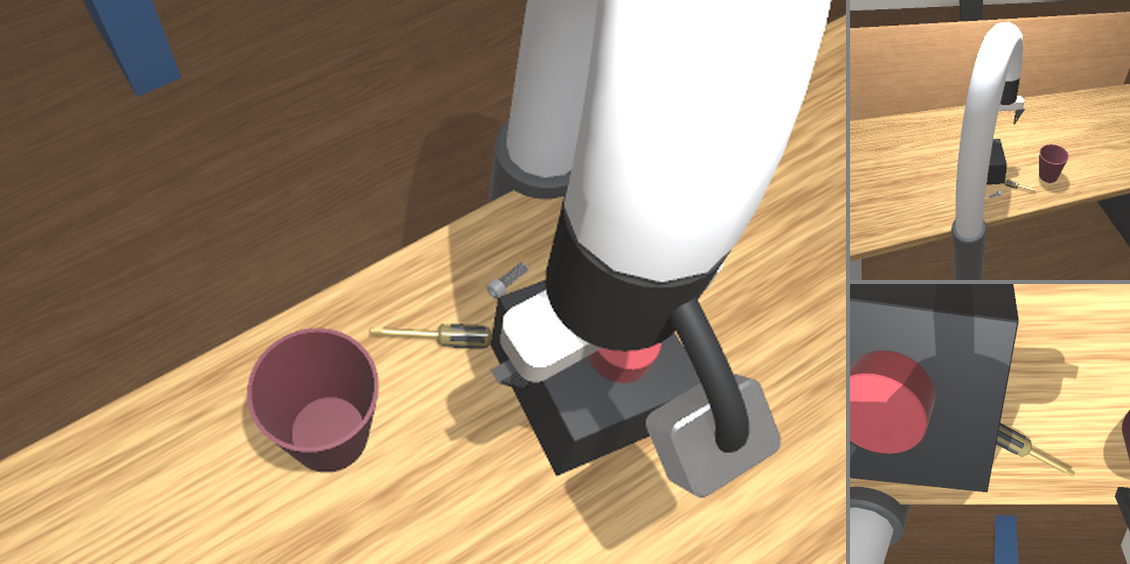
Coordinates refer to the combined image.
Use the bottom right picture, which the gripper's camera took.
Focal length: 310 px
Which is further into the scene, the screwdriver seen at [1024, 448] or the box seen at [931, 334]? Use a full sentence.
Ranking the screwdriver seen at [1024, 448] and the box seen at [931, 334] by depth, the farther comes out as the screwdriver.
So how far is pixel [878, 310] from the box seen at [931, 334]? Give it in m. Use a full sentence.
The real-world distance between pixel [878, 310] and the box seen at [931, 334] is approximately 0.025 metres.
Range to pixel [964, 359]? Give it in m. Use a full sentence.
In this image, the depth of pixel [964, 359] is roughly 0.151 metres.
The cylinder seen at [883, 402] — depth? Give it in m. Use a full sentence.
The z-distance from the camera to the cylinder seen at [883, 402] is 0.138 metres.
